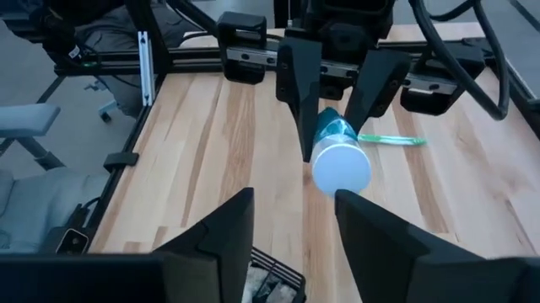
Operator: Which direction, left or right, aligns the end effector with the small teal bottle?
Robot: right
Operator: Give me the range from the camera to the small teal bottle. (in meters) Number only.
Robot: 0.106
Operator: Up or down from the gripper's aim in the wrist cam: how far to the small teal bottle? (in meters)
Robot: up 0.015
